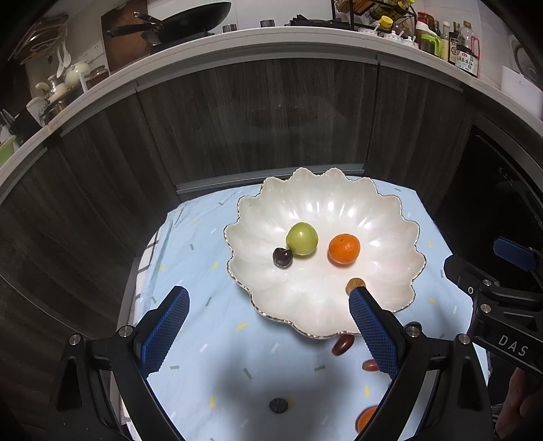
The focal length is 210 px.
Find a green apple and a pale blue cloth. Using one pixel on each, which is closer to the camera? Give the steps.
Green apple: at (302, 239), depth: about 29.4 cm
Pale blue cloth: at (236, 359), depth: about 23.1 cm
Comparison: 23.1 < 29.4
Closer: pale blue cloth
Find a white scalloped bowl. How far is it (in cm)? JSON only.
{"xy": [306, 296], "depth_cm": 27.9}
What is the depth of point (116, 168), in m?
0.500
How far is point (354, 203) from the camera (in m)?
0.350
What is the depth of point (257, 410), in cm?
18.3
